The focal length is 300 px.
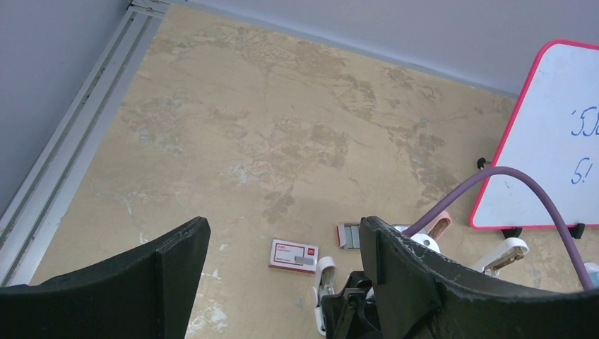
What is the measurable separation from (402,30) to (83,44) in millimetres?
615

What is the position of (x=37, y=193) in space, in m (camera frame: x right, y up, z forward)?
(-0.375, -0.029, 0.422)

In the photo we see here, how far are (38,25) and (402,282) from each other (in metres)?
0.57

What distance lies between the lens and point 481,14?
597 millimetres

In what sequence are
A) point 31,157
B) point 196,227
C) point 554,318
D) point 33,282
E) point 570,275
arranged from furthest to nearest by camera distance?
point 570,275 → point 31,157 → point 33,282 → point 196,227 → point 554,318

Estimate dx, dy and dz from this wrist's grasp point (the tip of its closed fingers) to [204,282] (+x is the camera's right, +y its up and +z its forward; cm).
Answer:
(-12.7, -12.4, 26.2)

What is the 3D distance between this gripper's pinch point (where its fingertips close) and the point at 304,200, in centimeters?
34.7

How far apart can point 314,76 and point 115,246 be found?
1.487ft

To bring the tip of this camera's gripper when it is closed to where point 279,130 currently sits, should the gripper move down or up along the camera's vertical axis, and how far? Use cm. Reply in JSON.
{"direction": "up", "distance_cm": 10.0}

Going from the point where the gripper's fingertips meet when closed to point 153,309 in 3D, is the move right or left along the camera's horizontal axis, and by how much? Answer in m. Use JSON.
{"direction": "left", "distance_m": 0.038}

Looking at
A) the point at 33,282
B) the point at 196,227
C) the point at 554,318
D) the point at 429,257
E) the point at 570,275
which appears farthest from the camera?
the point at 570,275

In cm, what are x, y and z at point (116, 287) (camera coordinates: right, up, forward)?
(-4.5, -2.8, 7.3)

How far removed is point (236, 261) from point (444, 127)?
1.619 ft

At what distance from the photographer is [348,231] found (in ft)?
1.58

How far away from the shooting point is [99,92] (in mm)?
507

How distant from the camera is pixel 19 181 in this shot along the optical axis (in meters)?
0.43

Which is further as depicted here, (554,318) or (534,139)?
(534,139)

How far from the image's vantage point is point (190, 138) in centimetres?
49.5

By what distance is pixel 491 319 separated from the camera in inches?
2.05

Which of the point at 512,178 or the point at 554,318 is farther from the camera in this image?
the point at 512,178

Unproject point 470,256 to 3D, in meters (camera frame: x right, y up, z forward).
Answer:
(0.286, -0.144, 0.520)

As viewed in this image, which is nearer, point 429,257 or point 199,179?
point 429,257

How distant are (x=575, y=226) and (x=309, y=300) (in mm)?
525

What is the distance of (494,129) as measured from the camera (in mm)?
668

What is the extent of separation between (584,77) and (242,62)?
1.789 feet

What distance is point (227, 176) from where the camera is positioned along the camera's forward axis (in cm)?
48.2

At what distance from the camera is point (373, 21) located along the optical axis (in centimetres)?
64.2
